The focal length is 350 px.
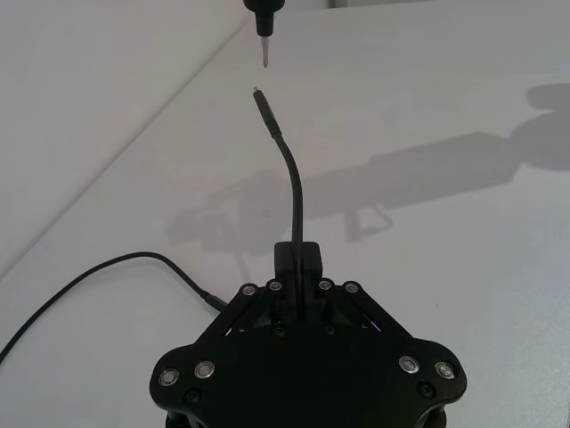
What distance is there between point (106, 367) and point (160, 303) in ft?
0.191

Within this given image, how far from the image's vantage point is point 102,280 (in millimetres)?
313

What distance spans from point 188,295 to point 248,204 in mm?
105

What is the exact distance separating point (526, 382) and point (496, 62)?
0.422 metres

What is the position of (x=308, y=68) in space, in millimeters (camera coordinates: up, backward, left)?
(222, -527, -37)

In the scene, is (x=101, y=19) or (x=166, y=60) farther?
(x=166, y=60)

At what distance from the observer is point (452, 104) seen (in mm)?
413

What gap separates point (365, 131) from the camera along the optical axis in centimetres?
39.8

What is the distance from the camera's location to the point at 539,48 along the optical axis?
47.3 centimetres

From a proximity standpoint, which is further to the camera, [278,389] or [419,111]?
[419,111]

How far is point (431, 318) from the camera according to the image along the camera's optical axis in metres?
0.242

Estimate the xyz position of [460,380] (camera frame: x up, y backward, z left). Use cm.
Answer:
(-4.6, -9.7, -4.9)

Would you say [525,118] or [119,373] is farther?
[525,118]

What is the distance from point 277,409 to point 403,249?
220 mm

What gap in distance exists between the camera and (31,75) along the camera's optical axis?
0.387 m

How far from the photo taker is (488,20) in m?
0.561

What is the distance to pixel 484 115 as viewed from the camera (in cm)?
38.9

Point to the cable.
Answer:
[293, 183]
